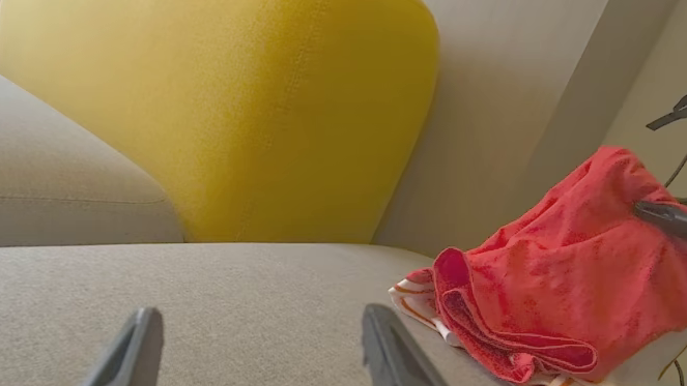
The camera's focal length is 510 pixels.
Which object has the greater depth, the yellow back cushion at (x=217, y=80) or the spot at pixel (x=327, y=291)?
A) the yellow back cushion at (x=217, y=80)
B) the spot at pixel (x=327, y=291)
A
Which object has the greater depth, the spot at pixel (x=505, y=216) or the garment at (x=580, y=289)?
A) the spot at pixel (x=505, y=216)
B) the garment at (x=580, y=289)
A
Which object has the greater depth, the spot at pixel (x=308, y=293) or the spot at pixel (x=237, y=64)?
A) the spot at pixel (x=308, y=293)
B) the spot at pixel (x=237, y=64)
B
